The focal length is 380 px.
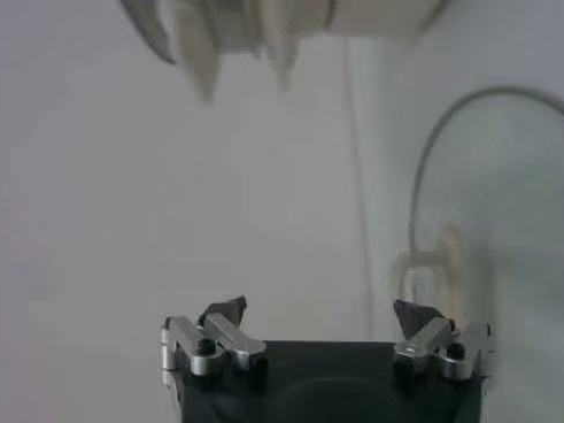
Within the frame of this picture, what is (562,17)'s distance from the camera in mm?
163

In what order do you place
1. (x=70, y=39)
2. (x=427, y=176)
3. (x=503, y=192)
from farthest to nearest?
(x=70, y=39) → (x=427, y=176) → (x=503, y=192)

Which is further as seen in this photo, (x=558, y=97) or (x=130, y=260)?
(x=130, y=260)

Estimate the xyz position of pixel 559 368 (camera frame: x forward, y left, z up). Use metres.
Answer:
(0.188, -0.147, -0.083)

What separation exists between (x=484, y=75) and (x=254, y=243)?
1.485ft

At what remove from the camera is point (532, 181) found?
0.636 feet

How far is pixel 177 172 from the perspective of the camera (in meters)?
0.620

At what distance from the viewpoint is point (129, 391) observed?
2.085 ft

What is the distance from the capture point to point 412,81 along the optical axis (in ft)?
1.139

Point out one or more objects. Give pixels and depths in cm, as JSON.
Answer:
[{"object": "cover", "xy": [546, 254], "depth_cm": 18.9}]

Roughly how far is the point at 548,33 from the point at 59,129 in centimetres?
64.5

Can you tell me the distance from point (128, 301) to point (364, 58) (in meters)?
0.520

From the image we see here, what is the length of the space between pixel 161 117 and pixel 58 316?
360mm

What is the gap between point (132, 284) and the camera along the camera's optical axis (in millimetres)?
627

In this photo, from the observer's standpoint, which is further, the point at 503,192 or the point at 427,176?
the point at 427,176

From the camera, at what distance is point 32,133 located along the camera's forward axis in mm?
606

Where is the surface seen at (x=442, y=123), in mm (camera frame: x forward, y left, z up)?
(291, -127, 69)

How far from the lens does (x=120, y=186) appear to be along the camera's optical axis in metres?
0.619
